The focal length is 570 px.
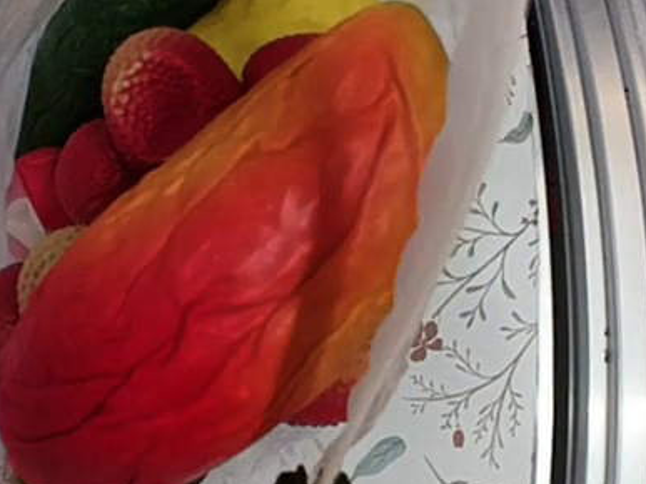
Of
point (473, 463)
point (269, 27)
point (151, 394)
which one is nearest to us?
point (151, 394)

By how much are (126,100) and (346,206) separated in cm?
7.7

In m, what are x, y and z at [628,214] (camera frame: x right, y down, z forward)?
(0.162, -0.013, 0.272)

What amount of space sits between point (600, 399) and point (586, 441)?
0.021 m

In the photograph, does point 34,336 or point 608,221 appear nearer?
point 34,336

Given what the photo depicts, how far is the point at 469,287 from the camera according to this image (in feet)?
0.858

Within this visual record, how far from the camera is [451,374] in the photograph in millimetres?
252

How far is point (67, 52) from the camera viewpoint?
0.527 feet

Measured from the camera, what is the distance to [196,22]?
167 mm

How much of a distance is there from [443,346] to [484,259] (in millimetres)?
46

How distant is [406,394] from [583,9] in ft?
0.810

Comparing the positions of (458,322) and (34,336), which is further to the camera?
(458,322)

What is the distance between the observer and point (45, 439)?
0.084 m

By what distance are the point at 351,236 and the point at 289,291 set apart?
0.012 m

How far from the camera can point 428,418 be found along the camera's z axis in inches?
9.73

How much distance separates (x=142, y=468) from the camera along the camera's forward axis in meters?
0.085

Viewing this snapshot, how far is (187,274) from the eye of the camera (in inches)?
3.08

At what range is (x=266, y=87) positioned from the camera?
0.088 metres

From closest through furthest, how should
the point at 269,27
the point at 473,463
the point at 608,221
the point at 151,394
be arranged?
the point at 151,394
the point at 269,27
the point at 473,463
the point at 608,221

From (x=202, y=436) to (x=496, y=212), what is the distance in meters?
0.218

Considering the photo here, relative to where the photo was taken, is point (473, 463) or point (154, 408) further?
point (473, 463)

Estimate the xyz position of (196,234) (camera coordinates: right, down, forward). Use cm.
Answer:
(-1.8, -0.1, 7.8)

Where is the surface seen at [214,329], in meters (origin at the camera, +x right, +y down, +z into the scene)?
(-0.015, 0.012, 0.079)
